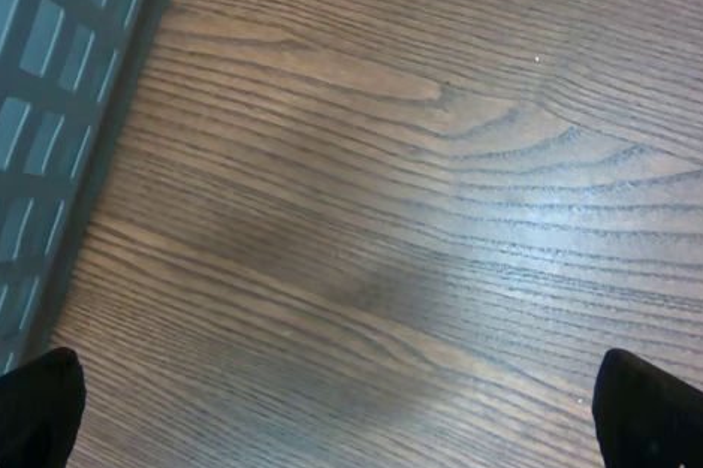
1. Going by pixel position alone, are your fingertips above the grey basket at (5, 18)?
No.
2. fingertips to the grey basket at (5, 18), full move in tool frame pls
Left 0.102 meters, up 0.058 meters and forward 0.090 meters.
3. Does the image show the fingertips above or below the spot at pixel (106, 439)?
Above.
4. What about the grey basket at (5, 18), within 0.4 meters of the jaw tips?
Yes.
